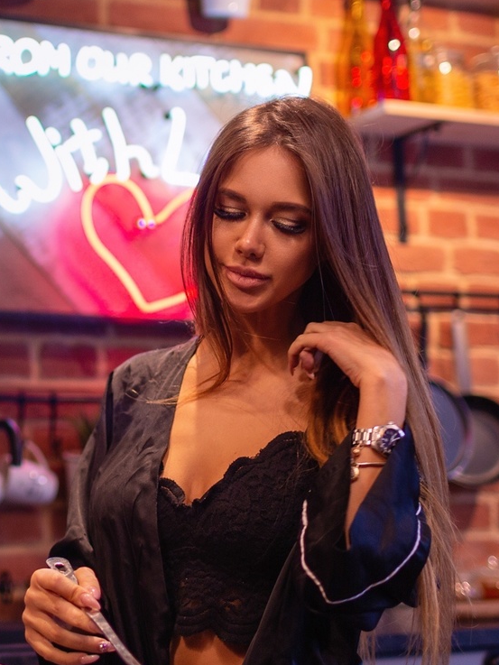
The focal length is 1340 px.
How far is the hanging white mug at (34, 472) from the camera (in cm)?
289.8
